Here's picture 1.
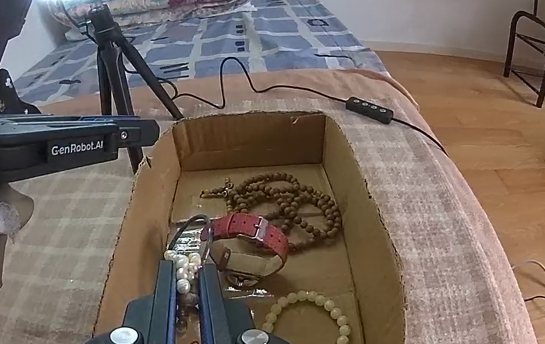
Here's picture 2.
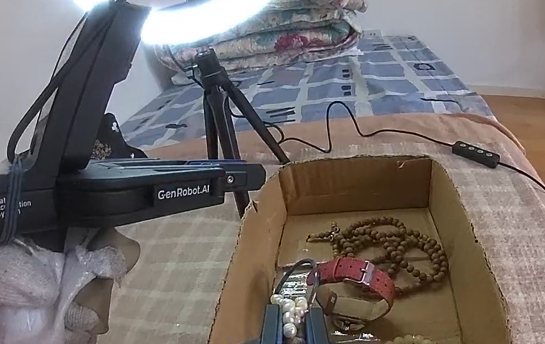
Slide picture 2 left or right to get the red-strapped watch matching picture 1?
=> left
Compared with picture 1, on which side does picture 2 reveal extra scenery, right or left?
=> left
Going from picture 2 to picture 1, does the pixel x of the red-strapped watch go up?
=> no
